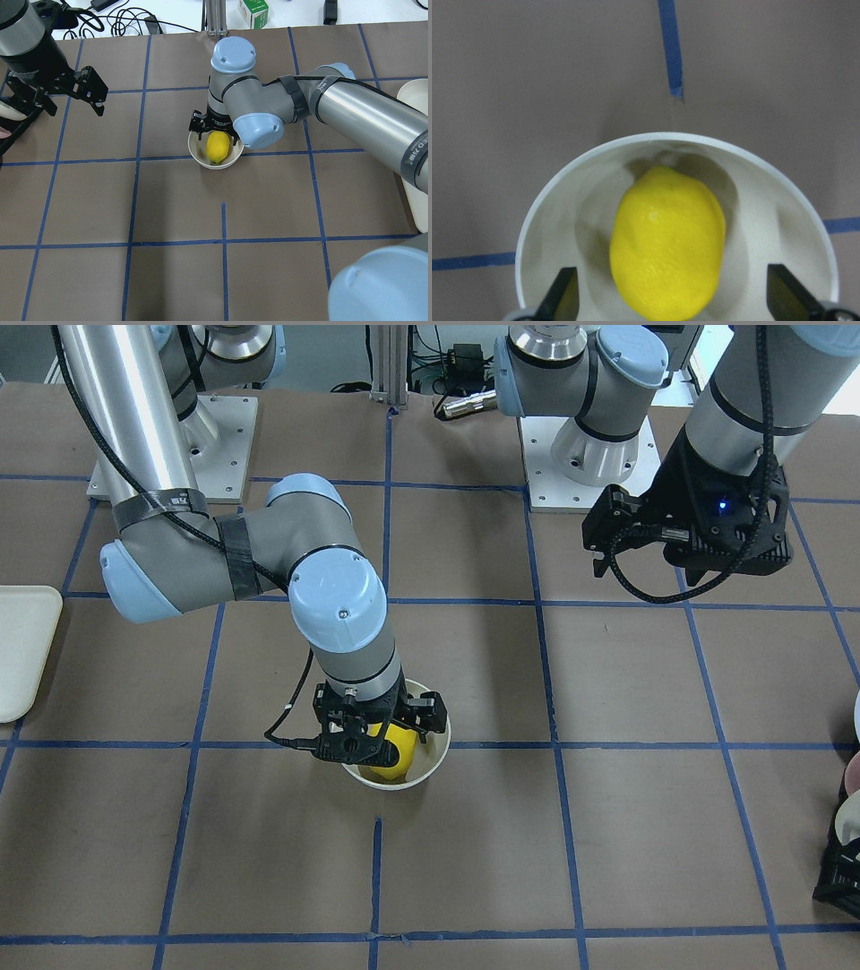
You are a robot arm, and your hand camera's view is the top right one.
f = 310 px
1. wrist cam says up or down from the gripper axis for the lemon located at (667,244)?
Up, in the camera frame.
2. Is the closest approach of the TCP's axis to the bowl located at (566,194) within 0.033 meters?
Nope.
